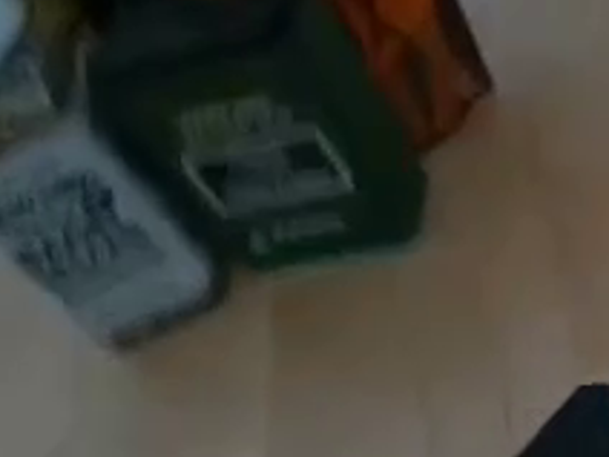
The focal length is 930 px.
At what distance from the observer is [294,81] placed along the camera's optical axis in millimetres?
239

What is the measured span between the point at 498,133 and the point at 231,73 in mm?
96

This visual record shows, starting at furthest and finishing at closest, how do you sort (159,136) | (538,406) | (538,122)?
1. (538,122)
2. (159,136)
3. (538,406)

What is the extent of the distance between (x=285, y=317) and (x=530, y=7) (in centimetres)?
14.6

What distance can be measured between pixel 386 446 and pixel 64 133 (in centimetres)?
11.3

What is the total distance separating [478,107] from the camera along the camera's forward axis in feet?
1.012

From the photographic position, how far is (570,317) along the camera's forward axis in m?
0.233

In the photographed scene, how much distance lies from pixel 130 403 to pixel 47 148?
0.265 ft

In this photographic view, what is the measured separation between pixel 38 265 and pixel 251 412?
7.1 cm

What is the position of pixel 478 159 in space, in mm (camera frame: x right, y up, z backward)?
(55, 22, -292)

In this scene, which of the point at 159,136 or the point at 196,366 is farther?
the point at 196,366

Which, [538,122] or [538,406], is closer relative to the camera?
[538,406]

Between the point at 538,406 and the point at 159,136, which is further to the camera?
the point at 159,136

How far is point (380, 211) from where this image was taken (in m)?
0.269

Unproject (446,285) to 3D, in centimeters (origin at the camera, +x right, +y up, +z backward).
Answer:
(4.0, -1.6, -26.1)

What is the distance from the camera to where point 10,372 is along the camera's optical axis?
1.090 ft

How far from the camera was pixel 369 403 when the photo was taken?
0.248 meters

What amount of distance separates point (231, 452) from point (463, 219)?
0.092 metres

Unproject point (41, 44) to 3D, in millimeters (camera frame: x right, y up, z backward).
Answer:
(-64, 47, -264)

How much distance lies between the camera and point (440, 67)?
29.7cm

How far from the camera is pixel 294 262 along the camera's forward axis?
29.1 cm

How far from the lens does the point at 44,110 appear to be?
25.6 centimetres

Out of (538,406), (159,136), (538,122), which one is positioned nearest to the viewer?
(538,406)
